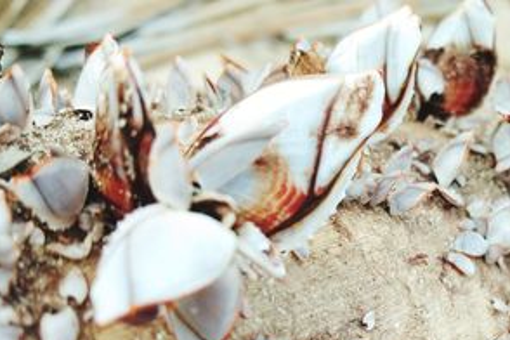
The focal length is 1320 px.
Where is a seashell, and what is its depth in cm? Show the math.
Location: (290, 151)
Edges: (229, 196), (382, 84)
Size in the image = √((382 - 229)² + (196 - 84)²) = 190 px
Real size ≈ 3.5 cm
Depth = focal length × real size / size in the image = 1320 × 3.5 / 190 = 24.3 cm
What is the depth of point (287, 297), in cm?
26.2
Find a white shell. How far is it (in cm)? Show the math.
Location: (158, 261)
Edges: (91, 294), (228, 229)
Size in the image = √((228 - 91)² + (294 - 229)²) = 152 px
Real size ≈ 2.5 cm
Depth = focal length × real size / size in the image = 1320 × 2.5 / 152 = 21.7 cm
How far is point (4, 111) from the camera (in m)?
0.261
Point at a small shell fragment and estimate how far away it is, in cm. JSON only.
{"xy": [59, 333], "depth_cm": 23.1}
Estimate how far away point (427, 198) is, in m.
0.307
